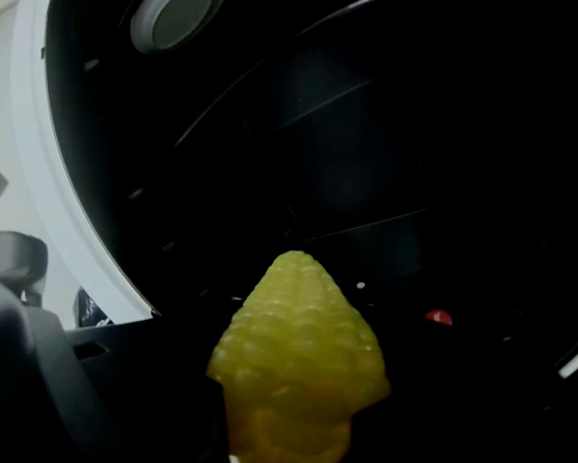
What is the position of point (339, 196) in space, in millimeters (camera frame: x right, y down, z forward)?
(98, -69, 341)

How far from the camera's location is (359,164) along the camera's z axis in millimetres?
292

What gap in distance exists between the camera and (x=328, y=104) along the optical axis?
25.5 cm

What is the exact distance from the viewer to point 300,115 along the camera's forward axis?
0.282 metres

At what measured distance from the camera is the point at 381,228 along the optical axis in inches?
13.31

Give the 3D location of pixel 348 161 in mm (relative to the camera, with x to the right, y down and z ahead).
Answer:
(106, -125, 297)

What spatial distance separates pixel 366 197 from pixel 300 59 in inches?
10.85

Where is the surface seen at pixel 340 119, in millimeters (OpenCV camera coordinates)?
(84, -187, 262)

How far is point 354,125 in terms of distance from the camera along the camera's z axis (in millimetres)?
259

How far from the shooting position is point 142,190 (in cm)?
18.4

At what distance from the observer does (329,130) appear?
27.9 cm

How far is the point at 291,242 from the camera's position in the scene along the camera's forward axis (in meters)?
0.401

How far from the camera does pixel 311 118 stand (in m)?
0.279

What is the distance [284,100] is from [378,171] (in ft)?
0.698
